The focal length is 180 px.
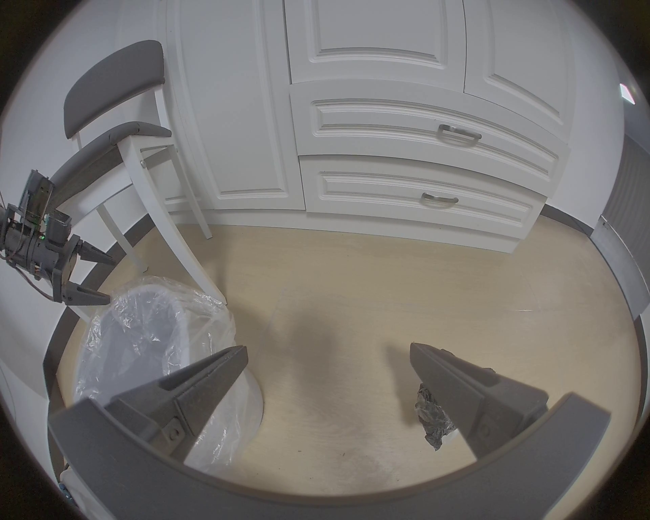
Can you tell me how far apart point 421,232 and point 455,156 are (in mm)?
261

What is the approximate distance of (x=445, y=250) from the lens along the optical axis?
515mm

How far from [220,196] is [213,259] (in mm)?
240

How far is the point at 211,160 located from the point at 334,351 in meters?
0.672

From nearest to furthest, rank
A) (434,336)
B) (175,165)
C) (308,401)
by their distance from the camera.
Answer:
1. (308,401)
2. (434,336)
3. (175,165)

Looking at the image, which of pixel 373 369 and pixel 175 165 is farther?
pixel 175 165

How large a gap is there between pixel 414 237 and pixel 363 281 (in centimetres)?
25.9

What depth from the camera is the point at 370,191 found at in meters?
0.467

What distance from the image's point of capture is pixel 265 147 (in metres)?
0.429

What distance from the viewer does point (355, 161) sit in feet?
1.360

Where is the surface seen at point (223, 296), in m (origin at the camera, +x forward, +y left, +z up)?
(0.422, 0.270, -0.096)

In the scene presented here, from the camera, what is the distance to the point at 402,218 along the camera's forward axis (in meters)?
0.502

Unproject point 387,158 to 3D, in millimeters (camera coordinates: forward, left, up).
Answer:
(386, -155, 253)

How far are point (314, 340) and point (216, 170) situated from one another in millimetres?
610

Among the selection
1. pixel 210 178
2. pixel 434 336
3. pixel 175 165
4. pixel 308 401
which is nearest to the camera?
pixel 308 401

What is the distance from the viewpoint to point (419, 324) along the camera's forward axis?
0.355m

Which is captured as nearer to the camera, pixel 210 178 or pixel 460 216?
pixel 460 216

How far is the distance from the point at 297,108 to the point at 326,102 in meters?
0.073

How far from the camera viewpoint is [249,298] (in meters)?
0.435

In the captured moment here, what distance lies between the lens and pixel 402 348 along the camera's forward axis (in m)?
0.322

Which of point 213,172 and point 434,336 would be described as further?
point 213,172

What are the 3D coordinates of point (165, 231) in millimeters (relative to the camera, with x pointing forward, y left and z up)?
(246, 287, 52)

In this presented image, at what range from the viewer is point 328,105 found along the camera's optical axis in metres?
0.320
